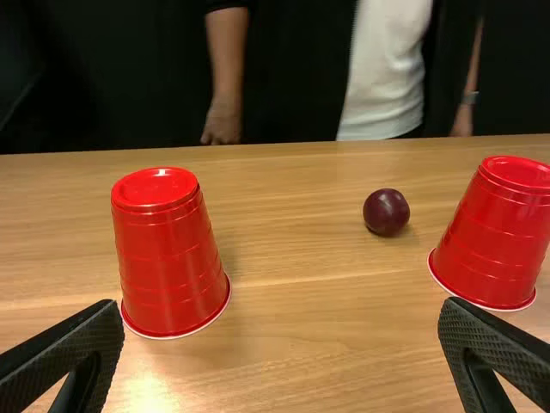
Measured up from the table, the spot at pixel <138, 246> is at 79 millimeters.
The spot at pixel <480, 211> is 82 millimeters above the table.
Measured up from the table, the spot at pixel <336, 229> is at 0 millimeters.
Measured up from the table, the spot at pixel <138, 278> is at 53 millimeters.
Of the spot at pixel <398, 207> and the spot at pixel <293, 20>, the spot at pixel <398, 207> is lower.
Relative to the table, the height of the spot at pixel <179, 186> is 111 millimeters.
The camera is 230 millimeters above the table.
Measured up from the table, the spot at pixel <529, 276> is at 32 millimeters.
